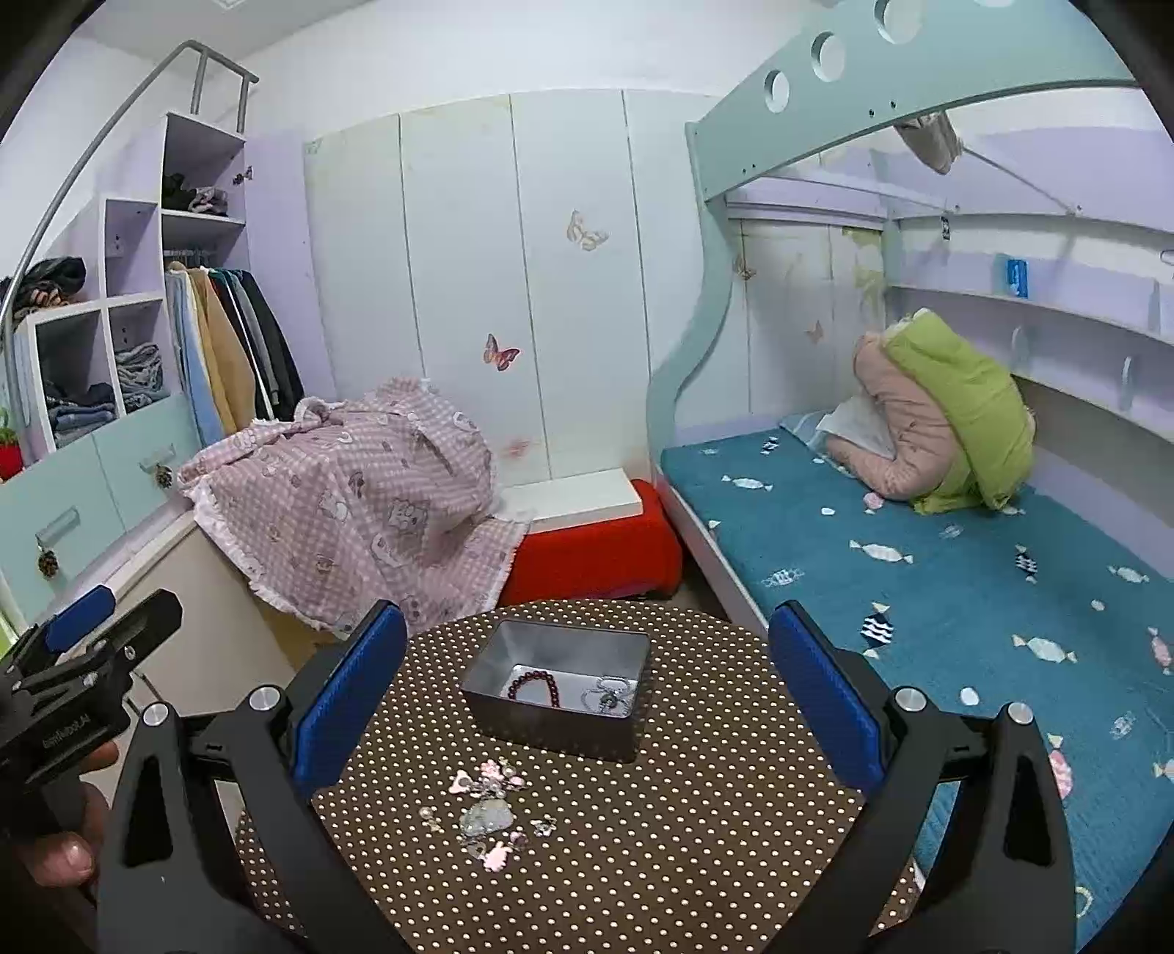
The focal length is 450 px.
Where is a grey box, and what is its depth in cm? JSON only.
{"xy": [577, 654], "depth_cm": 39.8}
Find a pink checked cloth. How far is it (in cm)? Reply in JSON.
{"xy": [340, 508], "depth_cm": 82.0}
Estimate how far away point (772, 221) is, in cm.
138.8
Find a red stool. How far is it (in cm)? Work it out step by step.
Pixel: (633, 555)
Edges: (520, 545), (675, 536)
Size in the image = √((675 - 520)² + (545 - 536)²) = 155 px
Real size ≈ 48.8 cm
Depth = focal length × real size / size in the image = 450 × 48.8 / 155 = 141.7 cm
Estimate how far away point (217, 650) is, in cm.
74.6
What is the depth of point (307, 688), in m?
0.067
